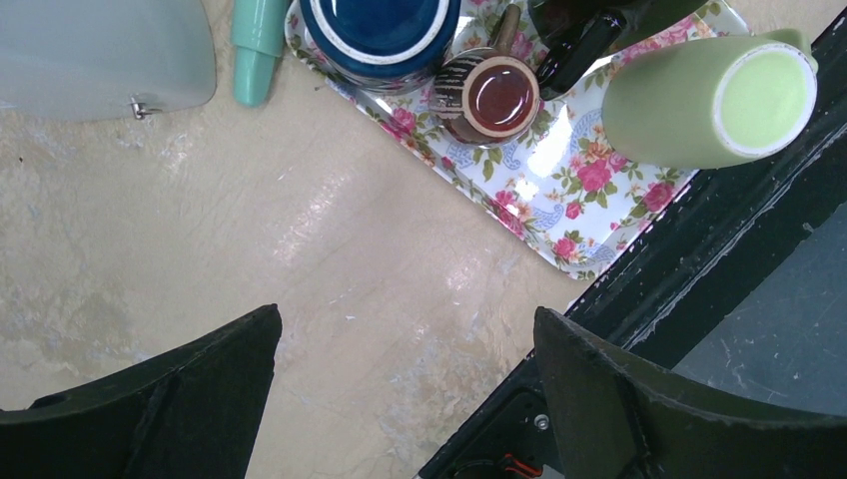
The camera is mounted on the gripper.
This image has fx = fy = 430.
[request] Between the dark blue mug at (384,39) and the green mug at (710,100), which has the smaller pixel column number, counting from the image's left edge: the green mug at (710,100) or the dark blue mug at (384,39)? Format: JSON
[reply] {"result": "the dark blue mug"}
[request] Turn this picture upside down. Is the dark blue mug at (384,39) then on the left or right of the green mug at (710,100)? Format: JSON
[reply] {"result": "right"}
